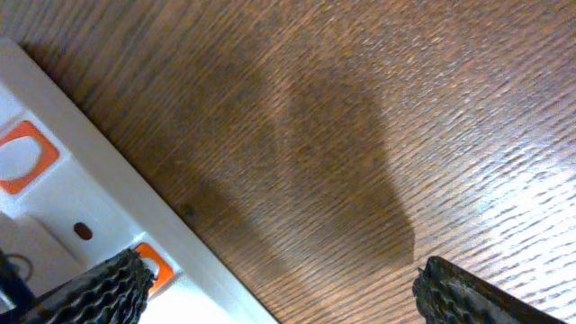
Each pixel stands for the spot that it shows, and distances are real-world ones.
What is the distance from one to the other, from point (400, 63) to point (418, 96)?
0.039 feet

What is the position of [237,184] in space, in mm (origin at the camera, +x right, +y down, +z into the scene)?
(-18, 9, 112)

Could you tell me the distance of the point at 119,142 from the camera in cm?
11.6

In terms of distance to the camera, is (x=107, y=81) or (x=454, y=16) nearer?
(x=454, y=16)

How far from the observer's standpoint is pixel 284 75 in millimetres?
97

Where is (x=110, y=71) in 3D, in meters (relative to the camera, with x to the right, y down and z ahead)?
(-0.065, -0.033, 0.108)

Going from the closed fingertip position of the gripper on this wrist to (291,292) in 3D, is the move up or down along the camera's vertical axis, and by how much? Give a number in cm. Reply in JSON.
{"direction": "down", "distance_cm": 2.0}

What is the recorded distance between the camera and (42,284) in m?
0.085

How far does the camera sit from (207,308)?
102 mm

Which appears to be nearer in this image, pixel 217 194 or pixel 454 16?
pixel 454 16

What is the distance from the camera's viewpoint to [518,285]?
0.334 feet

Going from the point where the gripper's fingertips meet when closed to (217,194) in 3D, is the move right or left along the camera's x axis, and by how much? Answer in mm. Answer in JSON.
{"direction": "left", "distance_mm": 26}

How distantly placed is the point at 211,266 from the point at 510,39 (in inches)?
4.83

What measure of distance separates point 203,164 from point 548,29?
115 mm

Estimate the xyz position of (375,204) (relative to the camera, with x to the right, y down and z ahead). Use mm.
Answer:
(32, 16, 104)

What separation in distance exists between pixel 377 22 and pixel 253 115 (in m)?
0.049

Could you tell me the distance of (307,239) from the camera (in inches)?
4.43

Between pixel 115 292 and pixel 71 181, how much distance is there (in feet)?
0.138

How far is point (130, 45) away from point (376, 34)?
84mm

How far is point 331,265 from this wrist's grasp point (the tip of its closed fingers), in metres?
0.027

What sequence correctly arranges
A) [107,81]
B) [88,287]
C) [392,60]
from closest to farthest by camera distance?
[88,287], [392,60], [107,81]

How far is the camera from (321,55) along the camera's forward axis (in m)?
0.093

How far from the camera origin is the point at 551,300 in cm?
10.1

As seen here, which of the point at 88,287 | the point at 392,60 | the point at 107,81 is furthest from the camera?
the point at 107,81

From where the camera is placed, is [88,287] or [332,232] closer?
[88,287]

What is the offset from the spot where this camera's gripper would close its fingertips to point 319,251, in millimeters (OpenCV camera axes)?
(14, 0, 18)

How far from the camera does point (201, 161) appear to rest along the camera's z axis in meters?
0.112
